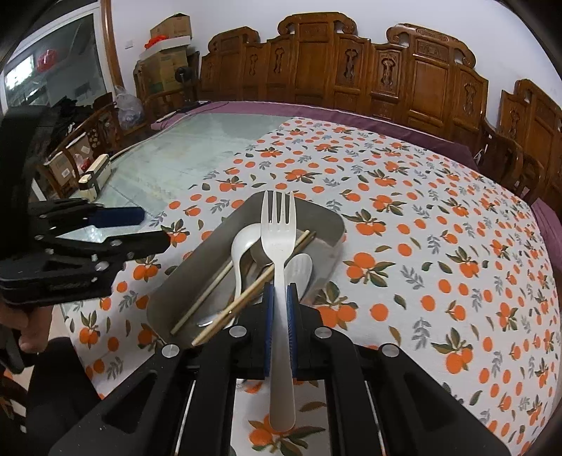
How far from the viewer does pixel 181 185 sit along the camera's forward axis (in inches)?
16.10

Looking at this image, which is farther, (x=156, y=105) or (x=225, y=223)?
(x=156, y=105)

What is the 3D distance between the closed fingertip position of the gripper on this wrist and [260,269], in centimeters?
12.4

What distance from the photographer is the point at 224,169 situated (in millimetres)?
423

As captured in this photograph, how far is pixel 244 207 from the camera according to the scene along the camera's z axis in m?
0.26

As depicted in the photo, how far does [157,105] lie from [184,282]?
1.80 m

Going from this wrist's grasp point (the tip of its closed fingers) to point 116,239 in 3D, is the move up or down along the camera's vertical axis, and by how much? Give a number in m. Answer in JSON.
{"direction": "up", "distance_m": 0.035}

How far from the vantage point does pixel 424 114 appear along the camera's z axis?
2.688 feet

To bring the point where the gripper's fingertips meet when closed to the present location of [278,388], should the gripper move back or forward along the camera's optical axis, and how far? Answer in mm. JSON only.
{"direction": "back", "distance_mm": 44}

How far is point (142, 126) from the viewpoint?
1358 mm

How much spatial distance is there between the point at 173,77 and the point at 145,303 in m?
1.94

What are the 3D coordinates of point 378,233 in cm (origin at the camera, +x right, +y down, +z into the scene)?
(13.8, -0.5, 28.1)

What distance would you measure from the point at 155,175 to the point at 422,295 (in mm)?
583

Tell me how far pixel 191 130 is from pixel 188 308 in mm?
670

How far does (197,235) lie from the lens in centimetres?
30.1

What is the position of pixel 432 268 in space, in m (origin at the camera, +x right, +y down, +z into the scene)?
(0.203, 0.042, 0.234)

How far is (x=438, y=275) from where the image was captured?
22.5 cm

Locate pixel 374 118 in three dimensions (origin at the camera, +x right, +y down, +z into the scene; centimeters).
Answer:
(51.3, -64.5, 96.5)

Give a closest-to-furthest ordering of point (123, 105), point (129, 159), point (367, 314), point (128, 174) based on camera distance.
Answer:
point (367, 314), point (128, 174), point (129, 159), point (123, 105)

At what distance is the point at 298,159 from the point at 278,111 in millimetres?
828

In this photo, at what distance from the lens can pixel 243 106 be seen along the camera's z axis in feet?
4.01

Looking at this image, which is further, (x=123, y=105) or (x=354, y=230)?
(x=123, y=105)

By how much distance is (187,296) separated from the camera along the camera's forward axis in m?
0.22

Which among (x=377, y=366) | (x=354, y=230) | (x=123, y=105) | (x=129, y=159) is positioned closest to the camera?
(x=377, y=366)

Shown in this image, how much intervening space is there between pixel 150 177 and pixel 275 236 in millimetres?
467

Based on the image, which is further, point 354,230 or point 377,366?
point 354,230

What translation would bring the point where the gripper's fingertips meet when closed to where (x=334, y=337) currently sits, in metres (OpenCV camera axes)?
(0.020, 0.003, -0.053)
